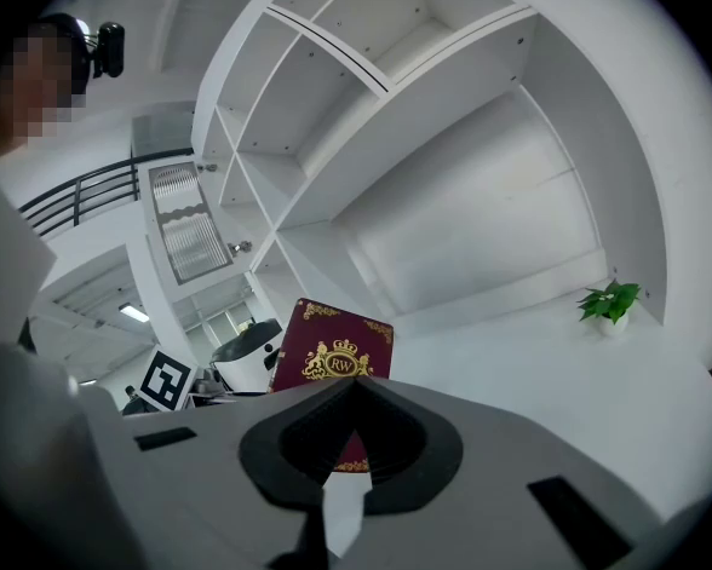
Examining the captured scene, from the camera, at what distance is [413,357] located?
603 mm

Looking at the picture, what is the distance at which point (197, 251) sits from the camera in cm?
53.1

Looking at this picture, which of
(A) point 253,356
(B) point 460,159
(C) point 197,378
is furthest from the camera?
(A) point 253,356

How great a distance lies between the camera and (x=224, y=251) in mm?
598

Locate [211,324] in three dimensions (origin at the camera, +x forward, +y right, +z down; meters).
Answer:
(4.789, -4.521, 1.254)

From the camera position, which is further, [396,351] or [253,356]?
[253,356]

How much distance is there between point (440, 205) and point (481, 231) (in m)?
0.134

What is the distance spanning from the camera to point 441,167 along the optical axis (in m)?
0.417

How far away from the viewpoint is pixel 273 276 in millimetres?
692

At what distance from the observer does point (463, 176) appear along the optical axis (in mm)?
395

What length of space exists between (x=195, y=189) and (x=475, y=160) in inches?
39.20

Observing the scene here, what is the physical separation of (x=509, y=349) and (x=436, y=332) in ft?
0.749

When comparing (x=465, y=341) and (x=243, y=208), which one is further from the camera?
(x=243, y=208)

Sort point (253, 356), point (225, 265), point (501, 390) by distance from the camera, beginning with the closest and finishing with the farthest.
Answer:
point (501, 390) → point (225, 265) → point (253, 356)

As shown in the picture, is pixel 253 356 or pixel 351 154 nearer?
pixel 351 154

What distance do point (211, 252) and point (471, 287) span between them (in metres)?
0.885

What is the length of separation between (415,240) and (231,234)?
690 mm

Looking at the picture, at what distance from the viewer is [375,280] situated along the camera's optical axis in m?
0.690

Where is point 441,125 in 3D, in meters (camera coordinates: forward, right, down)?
(0.321, 0.198, -0.371)

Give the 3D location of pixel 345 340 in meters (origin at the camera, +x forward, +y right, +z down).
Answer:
(0.249, -0.014, 0.078)

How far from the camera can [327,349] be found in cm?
23.7

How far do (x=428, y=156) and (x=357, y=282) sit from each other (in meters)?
0.440

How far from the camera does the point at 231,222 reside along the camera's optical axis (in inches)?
25.50
